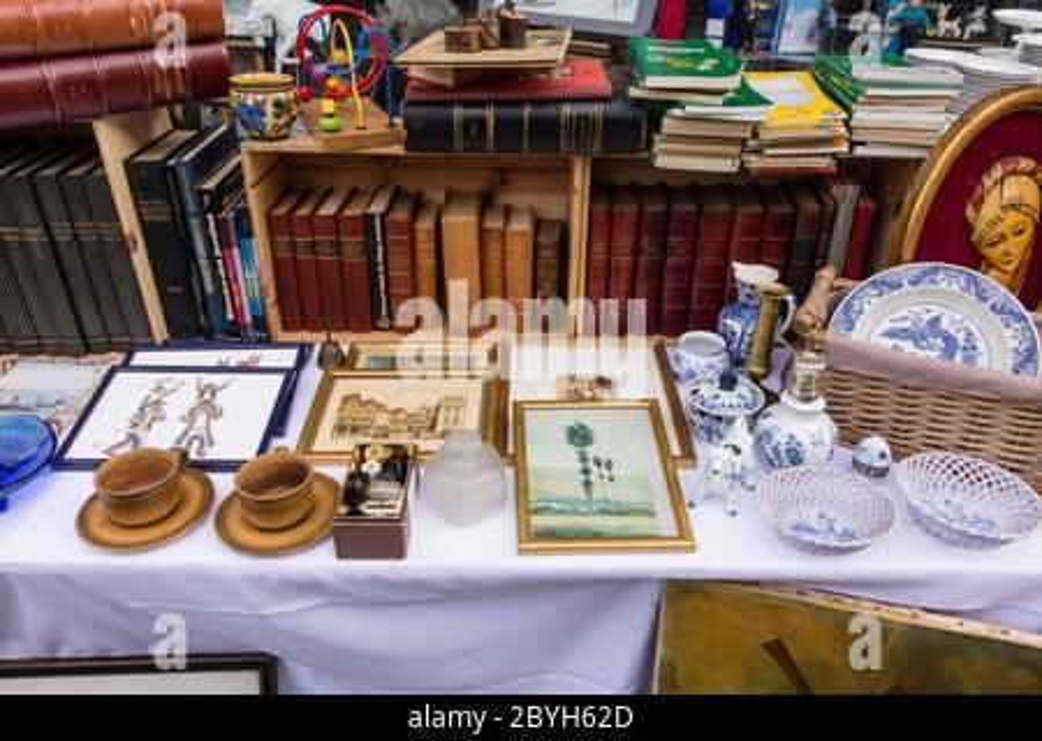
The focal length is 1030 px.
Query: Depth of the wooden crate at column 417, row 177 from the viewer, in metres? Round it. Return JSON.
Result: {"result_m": 1.68}
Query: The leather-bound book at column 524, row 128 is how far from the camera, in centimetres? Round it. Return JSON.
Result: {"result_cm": 143}
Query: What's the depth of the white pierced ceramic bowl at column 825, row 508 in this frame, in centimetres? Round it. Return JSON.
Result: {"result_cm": 127}
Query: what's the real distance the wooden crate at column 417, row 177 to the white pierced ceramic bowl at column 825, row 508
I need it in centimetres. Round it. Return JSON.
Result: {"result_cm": 84}
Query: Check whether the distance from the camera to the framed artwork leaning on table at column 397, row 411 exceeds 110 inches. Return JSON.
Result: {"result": false}
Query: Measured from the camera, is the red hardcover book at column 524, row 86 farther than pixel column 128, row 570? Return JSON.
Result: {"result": true}
